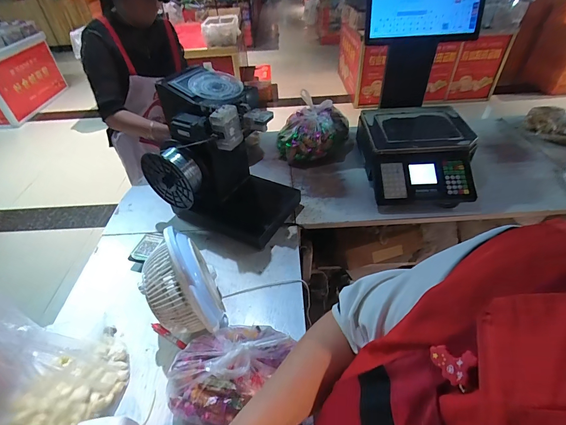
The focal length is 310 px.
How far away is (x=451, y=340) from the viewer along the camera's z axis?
22.8 cm

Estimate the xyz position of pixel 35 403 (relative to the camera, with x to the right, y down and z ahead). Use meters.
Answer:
(-0.467, 0.361, 0.584)

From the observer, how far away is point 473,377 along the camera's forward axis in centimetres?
20.9

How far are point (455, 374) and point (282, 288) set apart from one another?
61.4 centimetres

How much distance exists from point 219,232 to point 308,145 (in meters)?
0.489

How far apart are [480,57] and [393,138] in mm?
1951

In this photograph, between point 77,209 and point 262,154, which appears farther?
point 77,209

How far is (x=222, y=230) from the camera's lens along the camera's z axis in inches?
35.93

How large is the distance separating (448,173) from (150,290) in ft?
2.928

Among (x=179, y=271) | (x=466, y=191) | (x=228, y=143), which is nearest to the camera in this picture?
(x=179, y=271)

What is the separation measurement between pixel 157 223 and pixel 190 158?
0.905 ft

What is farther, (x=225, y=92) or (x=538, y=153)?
(x=538, y=153)

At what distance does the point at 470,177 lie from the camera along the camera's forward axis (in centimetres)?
95.5

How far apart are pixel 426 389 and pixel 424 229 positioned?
3.466 ft

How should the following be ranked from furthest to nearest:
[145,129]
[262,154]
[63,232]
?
[63,232] → [262,154] → [145,129]

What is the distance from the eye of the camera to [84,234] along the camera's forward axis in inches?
84.15

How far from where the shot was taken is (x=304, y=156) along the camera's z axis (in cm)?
119.6

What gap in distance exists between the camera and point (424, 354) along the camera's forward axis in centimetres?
24.5

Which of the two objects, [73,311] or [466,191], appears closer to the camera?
[73,311]

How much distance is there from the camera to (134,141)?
127.4 cm

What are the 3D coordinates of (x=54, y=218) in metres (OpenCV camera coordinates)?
(-1.650, 0.043, 2.229)

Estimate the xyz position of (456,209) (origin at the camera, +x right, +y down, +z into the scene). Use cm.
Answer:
(54.2, -1.0, 96.5)

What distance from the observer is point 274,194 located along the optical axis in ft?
3.319
